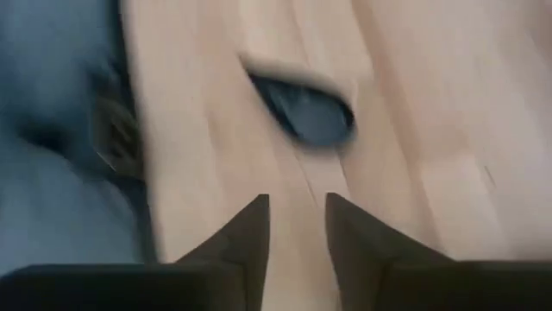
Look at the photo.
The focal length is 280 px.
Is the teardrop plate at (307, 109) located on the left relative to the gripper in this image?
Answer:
No.
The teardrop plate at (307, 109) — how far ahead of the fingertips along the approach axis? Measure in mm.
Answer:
111 mm.
